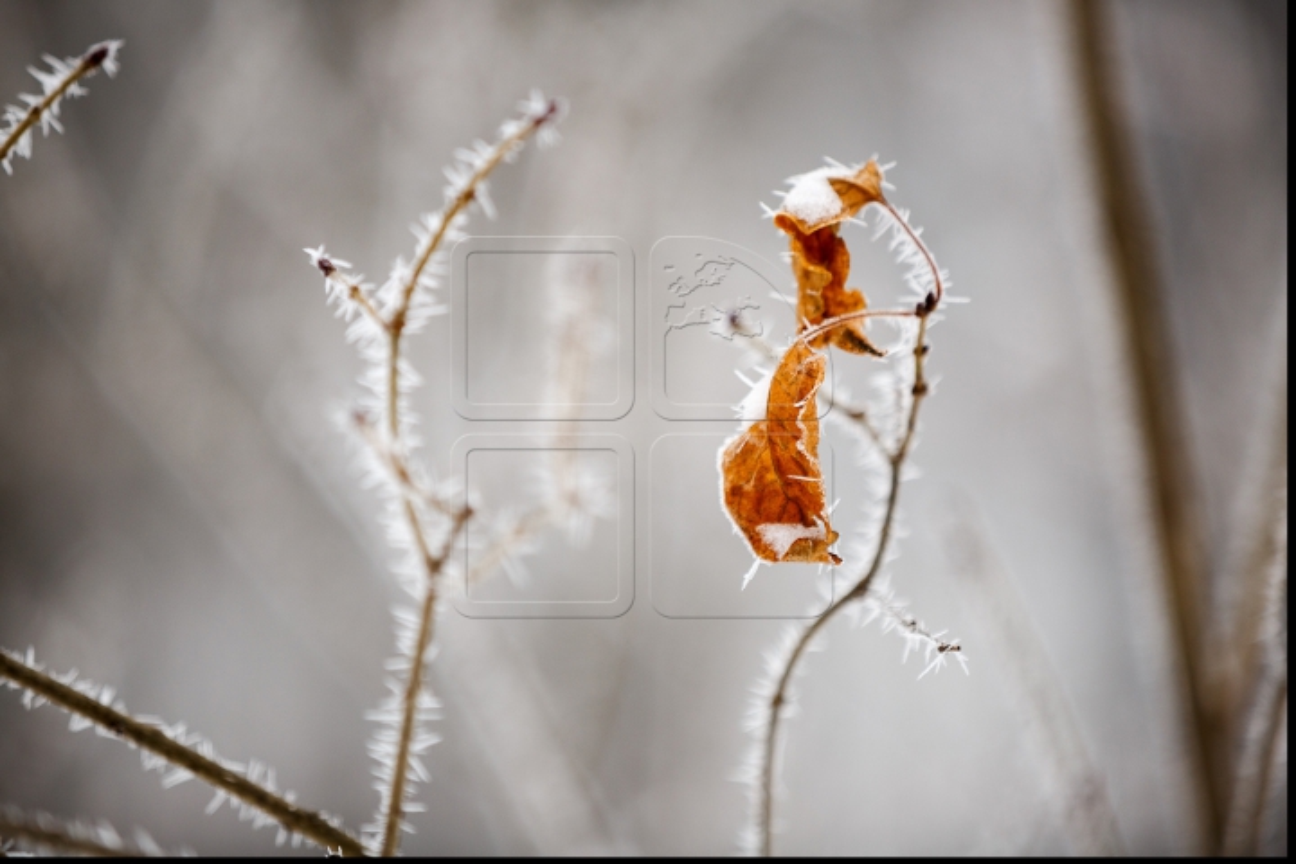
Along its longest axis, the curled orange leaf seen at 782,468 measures 3.9 cm.
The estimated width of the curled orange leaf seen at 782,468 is 1.8 cm.
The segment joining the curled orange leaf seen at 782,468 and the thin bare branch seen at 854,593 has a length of 2.5 cm.
